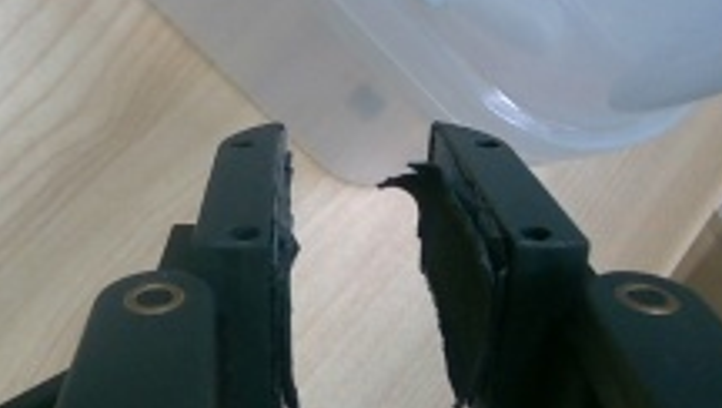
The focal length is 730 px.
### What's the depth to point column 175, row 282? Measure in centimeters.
I'd say 7.7 centimeters.

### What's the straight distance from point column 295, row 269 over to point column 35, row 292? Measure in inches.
3.1 inches

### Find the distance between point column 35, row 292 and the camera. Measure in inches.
That's 8.2 inches.

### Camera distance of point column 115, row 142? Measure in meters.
Roughly 0.219 meters.

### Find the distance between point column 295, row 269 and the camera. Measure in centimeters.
23.4 centimeters, roughly.

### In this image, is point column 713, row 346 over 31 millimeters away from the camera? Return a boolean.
true

